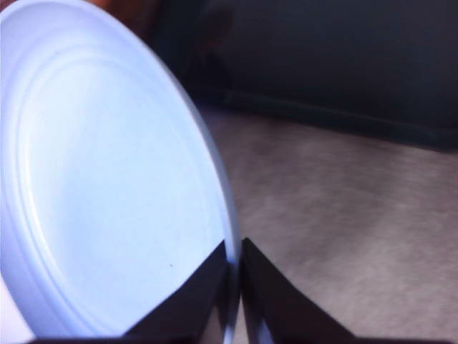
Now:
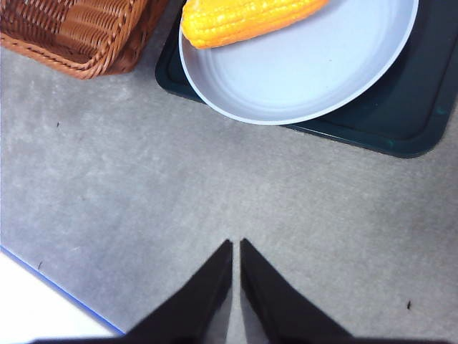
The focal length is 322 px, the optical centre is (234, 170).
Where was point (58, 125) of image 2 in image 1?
hidden
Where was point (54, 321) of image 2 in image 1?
out of view
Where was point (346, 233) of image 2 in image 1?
[377, 256]
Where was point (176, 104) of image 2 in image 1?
hidden
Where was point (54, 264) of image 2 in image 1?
hidden
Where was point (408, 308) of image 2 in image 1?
out of view
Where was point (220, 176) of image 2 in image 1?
hidden
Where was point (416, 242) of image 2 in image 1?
out of view
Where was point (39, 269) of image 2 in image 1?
hidden
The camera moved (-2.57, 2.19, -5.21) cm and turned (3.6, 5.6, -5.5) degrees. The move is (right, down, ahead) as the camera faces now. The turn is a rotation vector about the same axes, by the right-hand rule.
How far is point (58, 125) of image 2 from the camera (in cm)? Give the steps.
In image 1: hidden, so can't triangulate
Depth ≈ 38.0 cm
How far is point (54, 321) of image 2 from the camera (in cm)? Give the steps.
In image 1: out of view, so can't triangulate
Depth ≈ 32.1 cm
